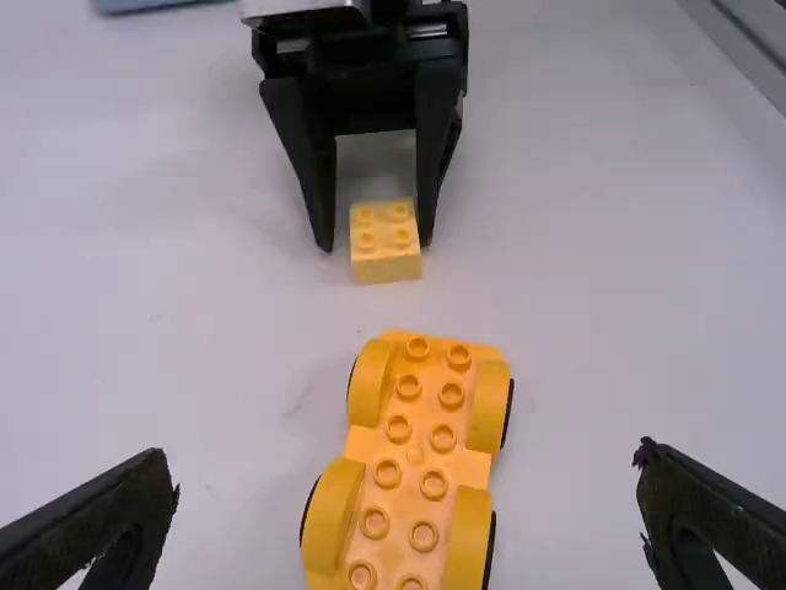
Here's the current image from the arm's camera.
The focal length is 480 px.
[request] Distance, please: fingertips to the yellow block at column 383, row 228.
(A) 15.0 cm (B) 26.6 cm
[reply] A
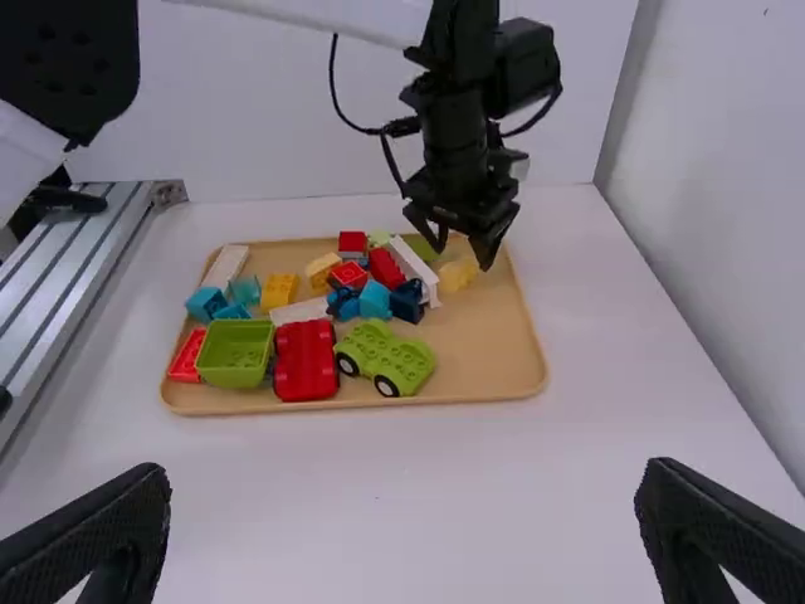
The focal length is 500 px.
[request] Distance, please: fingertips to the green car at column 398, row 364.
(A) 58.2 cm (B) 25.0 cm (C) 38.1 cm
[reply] C
